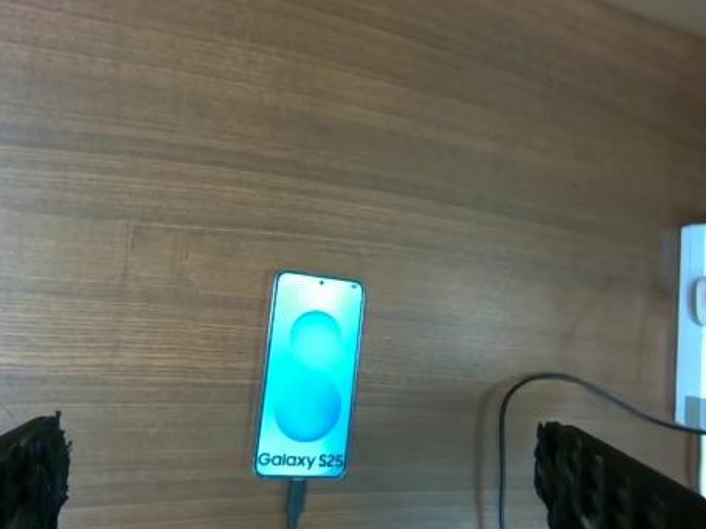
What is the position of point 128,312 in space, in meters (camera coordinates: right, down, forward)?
(-0.151, 0.032, 0.324)

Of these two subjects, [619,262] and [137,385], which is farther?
[619,262]

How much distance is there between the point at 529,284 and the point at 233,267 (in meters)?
0.27

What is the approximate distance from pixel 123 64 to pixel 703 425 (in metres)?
0.61

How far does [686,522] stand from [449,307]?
365 millimetres

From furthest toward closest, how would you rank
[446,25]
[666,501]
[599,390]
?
1. [599,390]
2. [446,25]
3. [666,501]

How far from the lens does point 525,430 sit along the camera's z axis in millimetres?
450

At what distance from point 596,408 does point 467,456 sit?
14.8cm

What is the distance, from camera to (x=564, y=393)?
0.47m

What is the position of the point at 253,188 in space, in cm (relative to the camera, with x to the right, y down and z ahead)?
(-7.4, -5.6, 36.7)

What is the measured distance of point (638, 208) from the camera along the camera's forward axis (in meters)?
0.53

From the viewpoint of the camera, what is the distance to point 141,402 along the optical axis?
32.3cm

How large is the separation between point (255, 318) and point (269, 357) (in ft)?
0.10

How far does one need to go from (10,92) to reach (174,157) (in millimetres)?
109

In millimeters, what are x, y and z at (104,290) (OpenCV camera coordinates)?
(-164, 17, 319)

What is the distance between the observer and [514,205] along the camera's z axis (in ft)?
1.52

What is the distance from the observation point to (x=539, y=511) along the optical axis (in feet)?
1.48

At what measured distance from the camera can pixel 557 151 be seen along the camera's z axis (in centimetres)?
49.1

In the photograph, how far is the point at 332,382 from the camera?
37.1cm

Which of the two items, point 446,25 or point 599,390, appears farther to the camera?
point 599,390

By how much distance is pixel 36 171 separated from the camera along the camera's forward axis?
1.011ft

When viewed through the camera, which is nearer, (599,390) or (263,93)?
(263,93)

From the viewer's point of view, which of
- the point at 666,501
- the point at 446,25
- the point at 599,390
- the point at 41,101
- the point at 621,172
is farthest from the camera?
the point at 621,172
